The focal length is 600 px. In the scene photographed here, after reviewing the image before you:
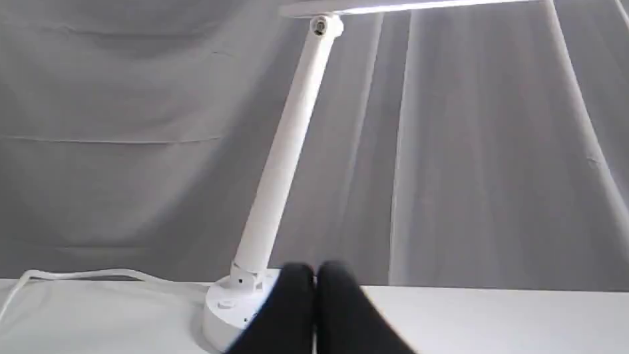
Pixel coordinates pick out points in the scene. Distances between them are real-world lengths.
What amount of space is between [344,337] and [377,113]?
139.2 centimetres

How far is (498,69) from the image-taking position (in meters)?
1.431

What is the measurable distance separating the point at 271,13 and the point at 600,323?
91.4 centimetres

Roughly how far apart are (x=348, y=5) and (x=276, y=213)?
0.214 meters

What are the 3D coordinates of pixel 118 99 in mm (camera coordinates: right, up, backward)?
(-431, 171, -1314)

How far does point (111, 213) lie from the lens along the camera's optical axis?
4.440 feet

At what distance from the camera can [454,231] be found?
4.935ft

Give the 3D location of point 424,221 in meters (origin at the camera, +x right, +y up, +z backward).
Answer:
(0.276, -0.113, -1.511)

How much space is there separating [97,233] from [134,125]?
0.848ft

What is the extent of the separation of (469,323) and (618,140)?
3.421 ft

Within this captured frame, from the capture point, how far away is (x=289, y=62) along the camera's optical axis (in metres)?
1.336

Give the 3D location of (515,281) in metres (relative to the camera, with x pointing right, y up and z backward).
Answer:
(0.506, -0.263, -1.529)

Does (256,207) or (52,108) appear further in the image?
(52,108)

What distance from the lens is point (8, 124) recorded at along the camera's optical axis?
1299 mm

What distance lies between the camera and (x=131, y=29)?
50.73 inches

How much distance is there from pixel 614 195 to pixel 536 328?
0.990 metres

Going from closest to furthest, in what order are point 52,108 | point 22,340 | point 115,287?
point 22,340, point 115,287, point 52,108

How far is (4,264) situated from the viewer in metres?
1.343

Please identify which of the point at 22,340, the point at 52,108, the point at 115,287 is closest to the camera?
the point at 22,340

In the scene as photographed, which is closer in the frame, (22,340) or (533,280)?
(22,340)

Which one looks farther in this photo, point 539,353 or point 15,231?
point 15,231

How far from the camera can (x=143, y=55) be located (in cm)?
130.2

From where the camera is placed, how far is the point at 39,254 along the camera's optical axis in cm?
134.8
